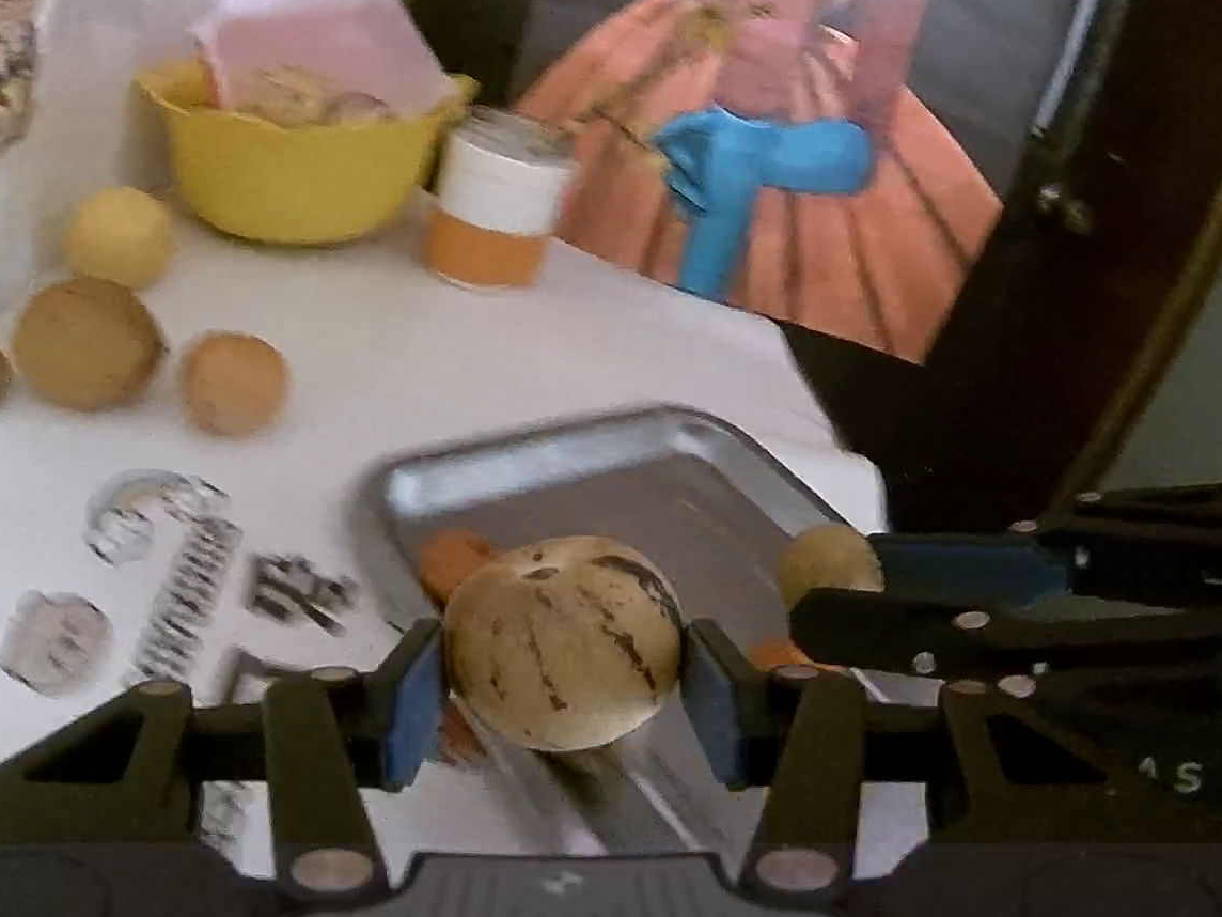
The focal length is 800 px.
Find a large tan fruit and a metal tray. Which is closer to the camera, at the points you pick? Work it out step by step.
Large tan fruit: pixel (560, 634), depth ≈ 14.3 cm
Metal tray: pixel (667, 480), depth ≈ 37.5 cm
Depths: 14.3 < 37.5
Answer: large tan fruit
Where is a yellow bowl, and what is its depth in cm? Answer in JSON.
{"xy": [257, 181], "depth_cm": 41.0}
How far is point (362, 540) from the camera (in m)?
0.279
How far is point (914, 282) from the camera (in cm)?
89.7
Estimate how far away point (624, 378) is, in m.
0.464
